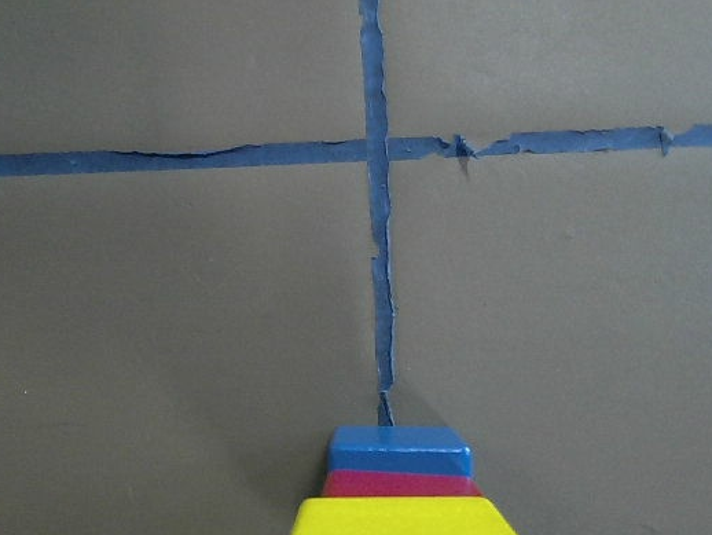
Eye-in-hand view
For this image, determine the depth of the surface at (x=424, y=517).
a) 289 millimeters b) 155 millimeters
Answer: b)
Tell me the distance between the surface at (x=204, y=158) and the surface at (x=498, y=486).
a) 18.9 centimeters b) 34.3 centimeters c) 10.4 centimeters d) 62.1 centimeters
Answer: a)
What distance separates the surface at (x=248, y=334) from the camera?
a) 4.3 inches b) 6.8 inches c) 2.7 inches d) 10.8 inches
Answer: d)
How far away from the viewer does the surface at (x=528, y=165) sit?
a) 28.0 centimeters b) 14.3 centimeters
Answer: a)
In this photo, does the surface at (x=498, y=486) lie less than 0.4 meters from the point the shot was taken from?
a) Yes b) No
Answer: a)
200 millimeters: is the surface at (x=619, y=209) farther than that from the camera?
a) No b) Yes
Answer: b)
